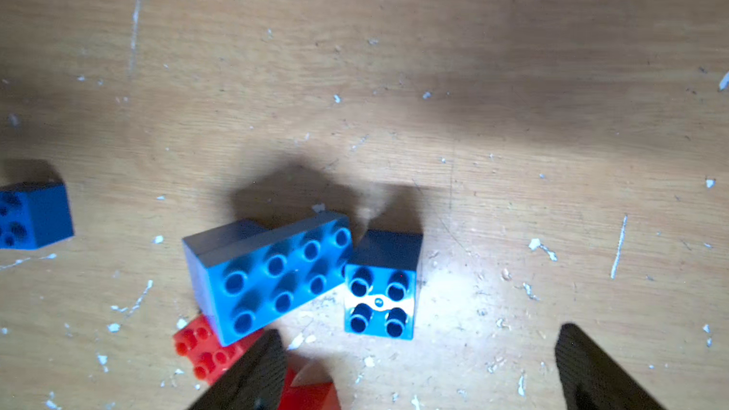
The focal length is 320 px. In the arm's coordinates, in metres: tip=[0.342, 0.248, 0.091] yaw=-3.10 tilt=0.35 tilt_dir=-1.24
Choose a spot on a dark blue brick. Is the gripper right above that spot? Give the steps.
Dark blue brick: pixel (380, 302)
Spot straight below the gripper: (430, 241)
Gap right in the image ≈ -0.020 m
Gap up in the image ≈ -0.012 m
Image right, in the arm's axes = (cos(yaw), sin(yaw)) = (cos(-3.10), sin(-3.10)) = (-0.999, -0.042)
Image up, in the arm's axes = (-sin(yaw), cos(yaw)) = (0.042, -0.999)
Move = gap right × image right + gap up × image up = -0.020 × (-0.999, -0.042) + (-0.012) × (0.042, -0.999) = (0.019, 0.013) m
Goal = tip + move = (0.342, 0.248) + (0.019, 0.013) = (0.361, 0.261) m
Distance to move = √(0.019² + 0.013²) = 0.023 m
Lined up (within 0.02 m)? 0.023 ≥ 0.02, so no
